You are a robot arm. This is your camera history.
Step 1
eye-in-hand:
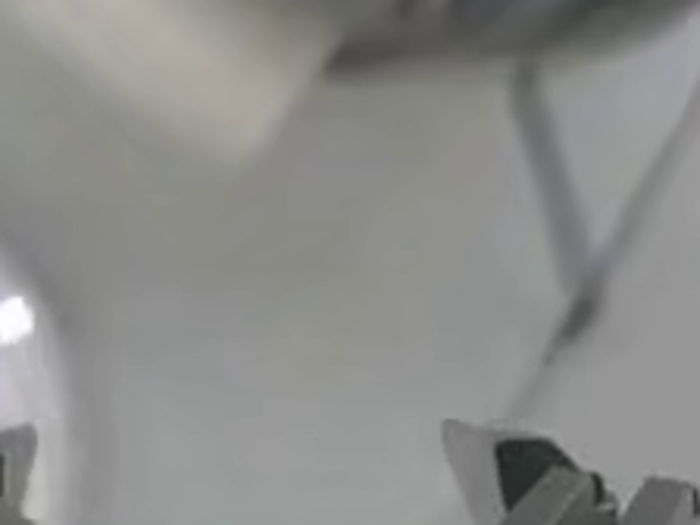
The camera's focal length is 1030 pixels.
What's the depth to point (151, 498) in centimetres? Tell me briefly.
Somewhere near 49.6 cm.

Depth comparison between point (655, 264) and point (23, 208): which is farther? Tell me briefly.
Point (655, 264), by depth.

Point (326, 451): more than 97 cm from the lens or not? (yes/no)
no

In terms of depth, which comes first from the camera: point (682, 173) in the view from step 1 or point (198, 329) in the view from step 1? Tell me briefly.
Point (198, 329) in the view from step 1, by the look of it.

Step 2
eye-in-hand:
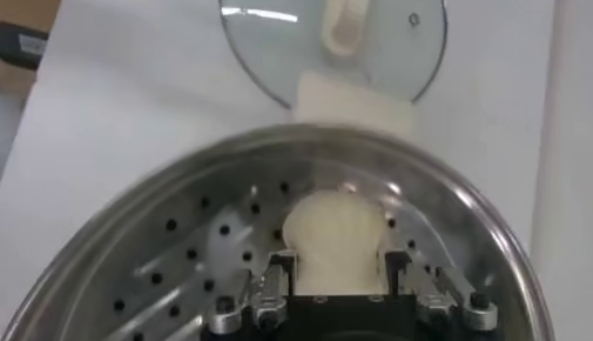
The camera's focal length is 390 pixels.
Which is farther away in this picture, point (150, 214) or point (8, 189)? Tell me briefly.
I think point (8, 189).

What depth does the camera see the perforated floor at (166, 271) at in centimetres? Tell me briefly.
Depth: 24.7 cm.

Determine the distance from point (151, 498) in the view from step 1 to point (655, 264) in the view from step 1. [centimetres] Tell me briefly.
About 31.3 cm, straight-line.

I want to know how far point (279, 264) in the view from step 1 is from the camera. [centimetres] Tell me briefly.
50.9 cm, roughly.

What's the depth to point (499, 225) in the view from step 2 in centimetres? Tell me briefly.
Somewhere near 25.2 cm.

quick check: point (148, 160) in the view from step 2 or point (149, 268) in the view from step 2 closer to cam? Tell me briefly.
That's point (149, 268) in the view from step 2.

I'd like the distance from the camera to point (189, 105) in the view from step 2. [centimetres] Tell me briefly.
The depth is 40.6 cm.

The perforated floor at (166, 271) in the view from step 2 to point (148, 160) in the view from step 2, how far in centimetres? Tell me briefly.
That's roughly 17.4 cm.

